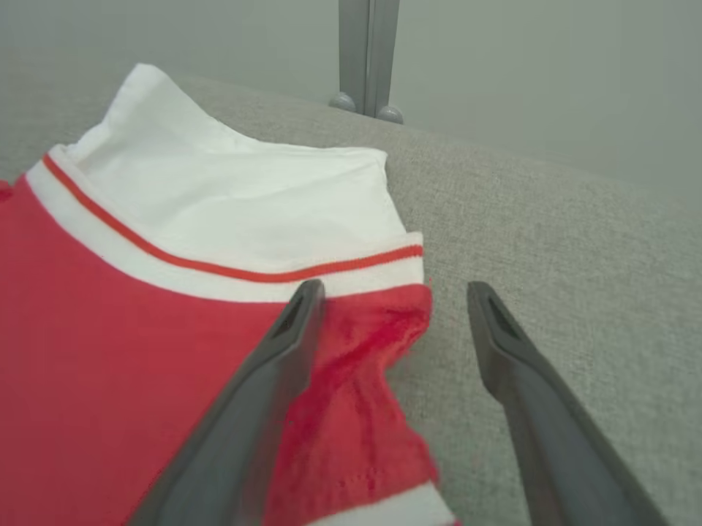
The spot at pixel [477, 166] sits 8.5 inches from the camera.
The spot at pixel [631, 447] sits 4.0 inches from the camera.
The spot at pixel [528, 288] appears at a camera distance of 5.6 inches.
